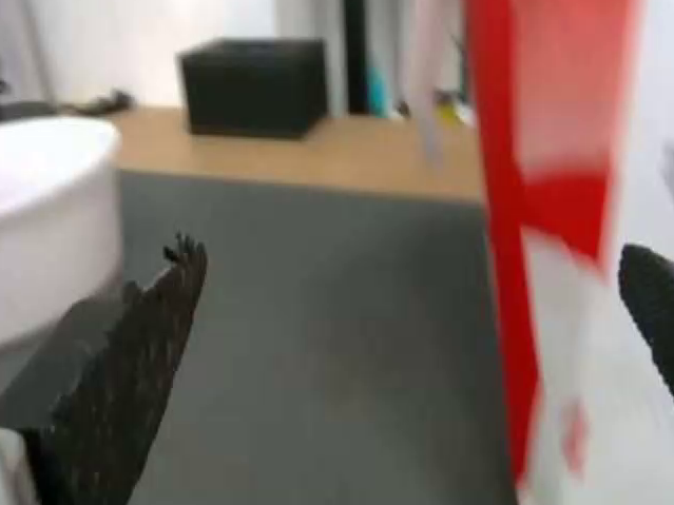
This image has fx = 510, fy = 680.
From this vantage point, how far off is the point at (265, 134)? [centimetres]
Roughly 79.2 cm.
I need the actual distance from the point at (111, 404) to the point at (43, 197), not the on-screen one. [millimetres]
Roughly 363 mm.
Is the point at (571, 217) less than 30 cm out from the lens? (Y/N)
Y.
